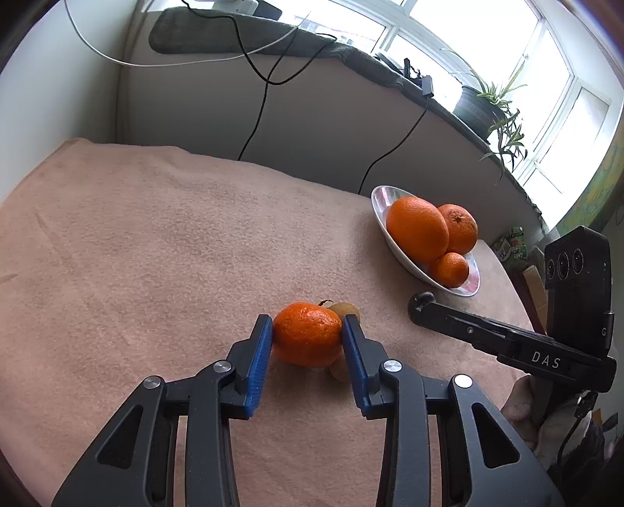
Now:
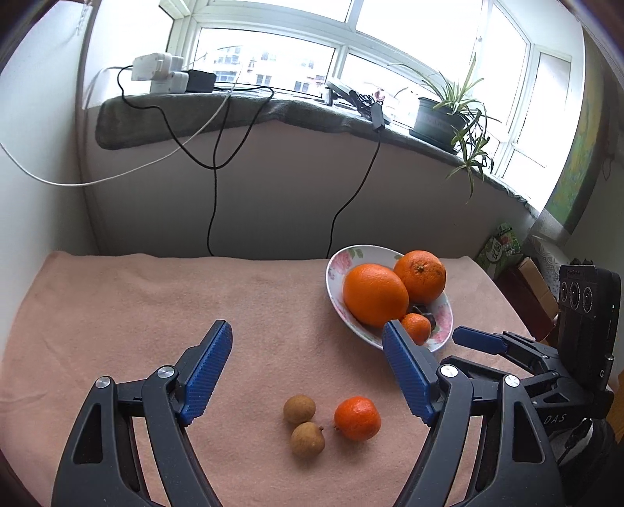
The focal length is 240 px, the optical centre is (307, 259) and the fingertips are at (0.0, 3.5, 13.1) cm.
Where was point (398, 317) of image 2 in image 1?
[438, 254]
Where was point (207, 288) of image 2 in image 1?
[246, 184]
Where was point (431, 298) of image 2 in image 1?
[463, 250]
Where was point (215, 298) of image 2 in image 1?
[253, 194]
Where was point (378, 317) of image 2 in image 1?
[419, 249]
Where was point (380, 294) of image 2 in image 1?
[426, 225]
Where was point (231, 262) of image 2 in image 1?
[270, 171]
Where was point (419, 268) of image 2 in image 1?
[456, 217]
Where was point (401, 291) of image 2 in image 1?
[444, 229]
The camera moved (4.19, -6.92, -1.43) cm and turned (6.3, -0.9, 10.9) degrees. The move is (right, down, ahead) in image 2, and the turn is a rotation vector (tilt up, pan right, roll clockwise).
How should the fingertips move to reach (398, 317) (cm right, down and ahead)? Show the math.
Same point in image 1: (438, 254)
Lens distortion: too large to triangulate
Depth ~ 23.2 cm
Right of the camera ~ 9.5 cm
Down from the camera ~ 6.0 cm
Offset = (right, down, depth) - fingertips = (9.5, 6.0, 23.2) - (0.0, 3.5, 13.1) = (9.5, 2.5, 10.1) cm
Between the fingers? no
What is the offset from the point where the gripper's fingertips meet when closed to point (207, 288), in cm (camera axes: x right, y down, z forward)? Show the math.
Same point in image 1: (246, 184)
Lens distortion: too large to triangulate
Depth ~ 25.1 cm
Right of the camera ~ -11.2 cm
Down from the camera ~ 3.3 cm
Offset = (right, down, depth) - fingertips = (-11.2, 3.3, 25.1) - (0.0, 3.5, 13.1) = (-11.2, -0.2, 12.0) cm
Between the fingers? no
